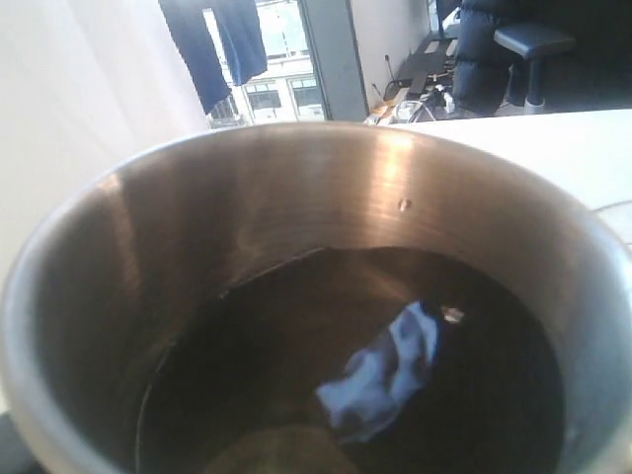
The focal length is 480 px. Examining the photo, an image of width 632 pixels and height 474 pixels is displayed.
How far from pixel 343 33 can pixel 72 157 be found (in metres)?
1.615

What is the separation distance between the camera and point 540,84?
111.0 cm

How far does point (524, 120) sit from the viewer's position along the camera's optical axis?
21.03 inches

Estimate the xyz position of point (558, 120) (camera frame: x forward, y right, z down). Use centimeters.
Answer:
(51.6, 25.7, -9.9)

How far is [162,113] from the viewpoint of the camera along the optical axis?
0.566 metres

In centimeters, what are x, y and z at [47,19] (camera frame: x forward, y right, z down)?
(44.7, -24.3, -17.9)

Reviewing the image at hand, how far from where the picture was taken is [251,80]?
1.437 m

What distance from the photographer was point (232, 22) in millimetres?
1342

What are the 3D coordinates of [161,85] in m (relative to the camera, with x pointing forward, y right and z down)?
(0.565, -0.177, -0.150)

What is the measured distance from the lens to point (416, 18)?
109.76 inches

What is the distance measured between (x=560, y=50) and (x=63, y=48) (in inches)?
34.16

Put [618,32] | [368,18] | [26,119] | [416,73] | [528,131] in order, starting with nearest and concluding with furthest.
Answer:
1. [26,119]
2. [528,131]
3. [618,32]
4. [368,18]
5. [416,73]

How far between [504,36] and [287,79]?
121.9cm

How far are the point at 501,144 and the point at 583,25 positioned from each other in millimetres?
734

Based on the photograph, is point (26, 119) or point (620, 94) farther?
point (620, 94)

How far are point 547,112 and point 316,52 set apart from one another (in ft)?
3.482

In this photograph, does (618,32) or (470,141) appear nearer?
(470,141)

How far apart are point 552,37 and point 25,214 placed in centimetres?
96.1

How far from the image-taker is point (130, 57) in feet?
1.726

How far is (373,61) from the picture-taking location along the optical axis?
2.107 m

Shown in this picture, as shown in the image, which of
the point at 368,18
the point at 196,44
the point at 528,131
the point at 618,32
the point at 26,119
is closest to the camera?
the point at 26,119

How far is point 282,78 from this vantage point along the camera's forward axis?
2.145m

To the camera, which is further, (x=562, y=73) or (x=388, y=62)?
(x=388, y=62)
